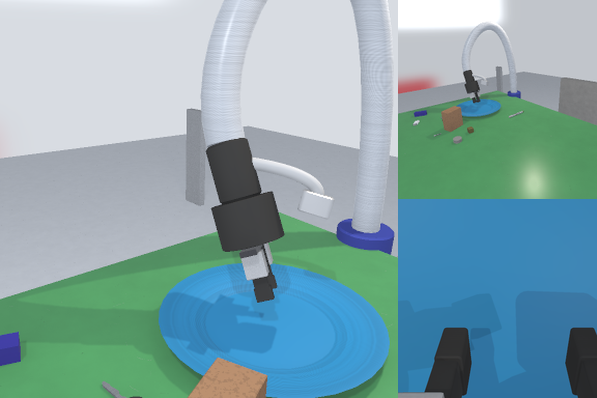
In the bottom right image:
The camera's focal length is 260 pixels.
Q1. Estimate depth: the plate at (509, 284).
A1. Approx. 13 cm.

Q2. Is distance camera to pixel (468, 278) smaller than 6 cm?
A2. No.

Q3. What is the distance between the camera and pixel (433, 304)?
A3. Approx. 12 cm.

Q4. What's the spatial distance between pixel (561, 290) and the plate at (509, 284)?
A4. Approx. 3 cm.

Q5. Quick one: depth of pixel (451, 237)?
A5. Approx. 12 cm.

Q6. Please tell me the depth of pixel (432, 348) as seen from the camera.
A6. Approx. 13 cm.

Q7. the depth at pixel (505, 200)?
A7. Approx. 12 cm.

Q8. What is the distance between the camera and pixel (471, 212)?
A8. Approx. 12 cm.

